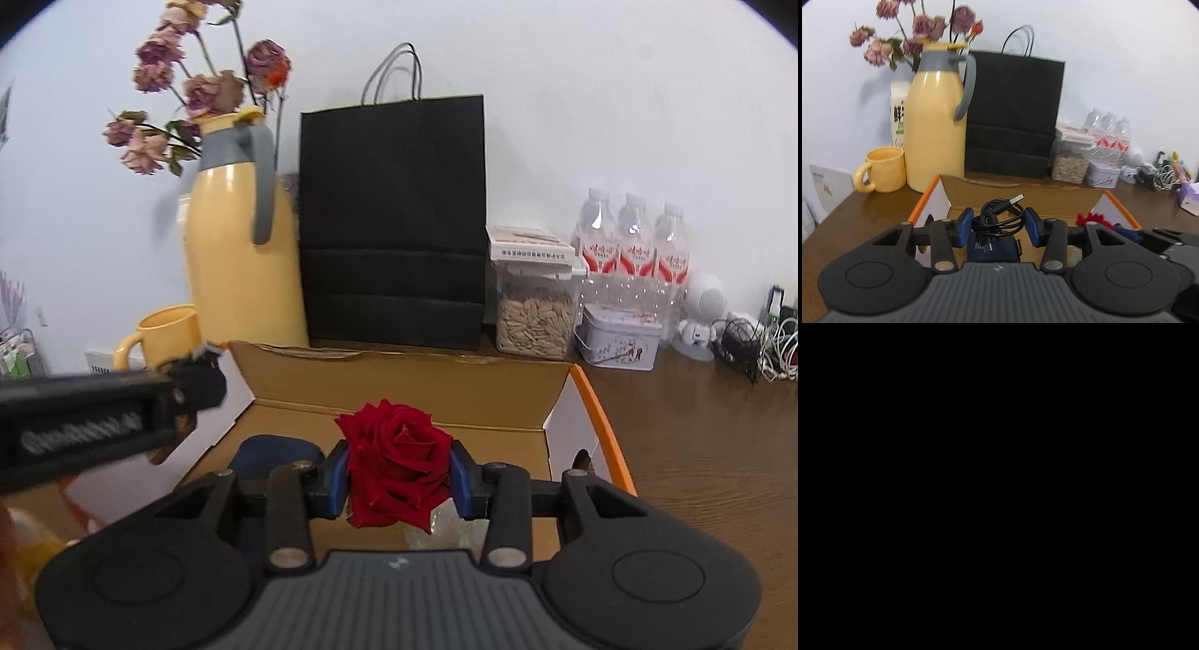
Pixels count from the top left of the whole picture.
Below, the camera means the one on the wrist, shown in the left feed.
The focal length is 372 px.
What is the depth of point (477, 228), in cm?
41.7
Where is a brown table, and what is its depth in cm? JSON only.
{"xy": [708, 425], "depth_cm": 29.9}
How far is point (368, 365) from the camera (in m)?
0.320
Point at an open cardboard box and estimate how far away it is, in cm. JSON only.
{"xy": [399, 380], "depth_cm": 32.1}
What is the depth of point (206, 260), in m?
0.359
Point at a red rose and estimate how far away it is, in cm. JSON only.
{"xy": [399, 458], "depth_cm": 12.5}
